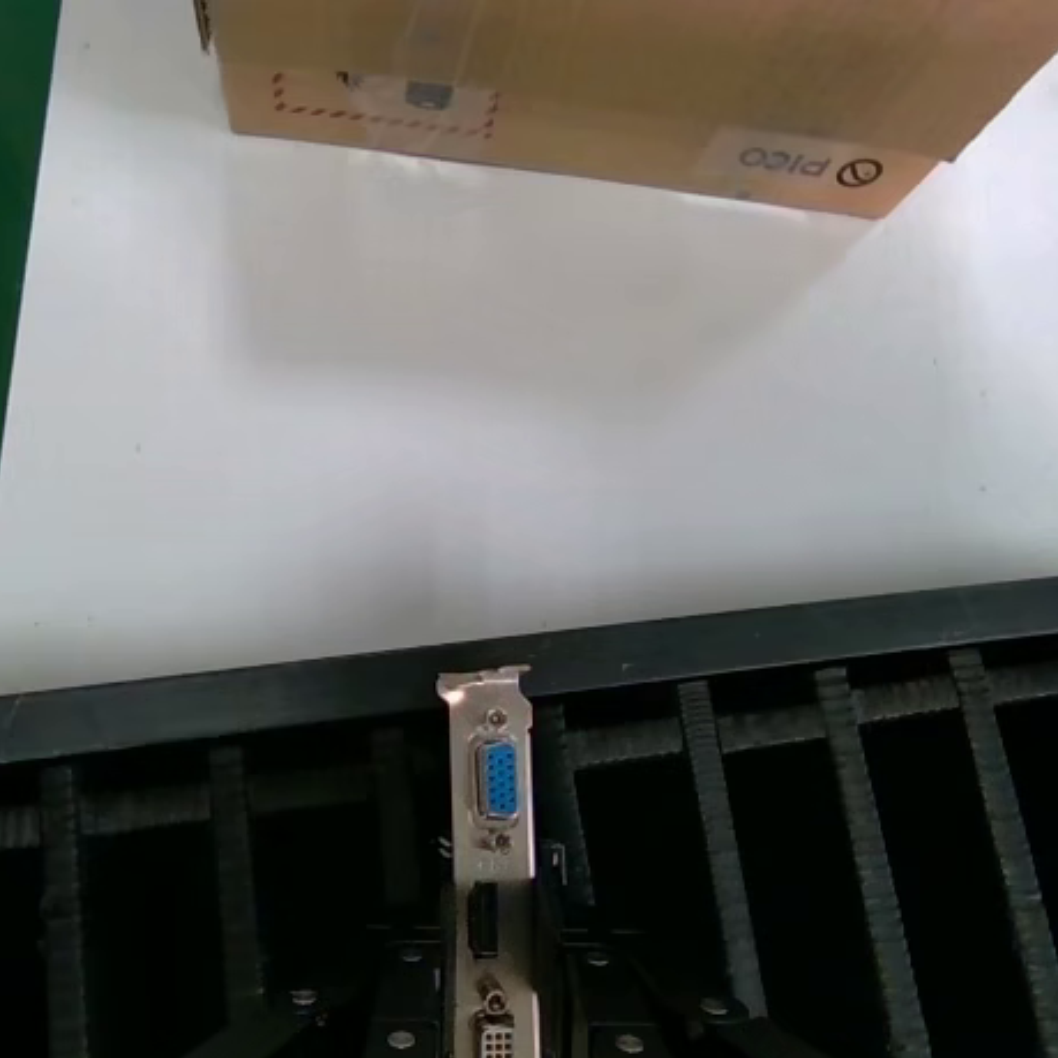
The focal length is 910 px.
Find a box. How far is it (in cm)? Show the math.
Pixel: (821, 104)
Endpoints: (229, 108), (1001, 108)
Apparent size = 1001 - 229 = 772 px
Real size: about 29.9 cm
Distance from the camera = focal length * real size / apparent size = 910 * 29.9 / 772 = 35.2 cm
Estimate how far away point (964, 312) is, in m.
0.402
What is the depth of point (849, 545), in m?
0.371
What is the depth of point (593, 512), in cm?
36.0
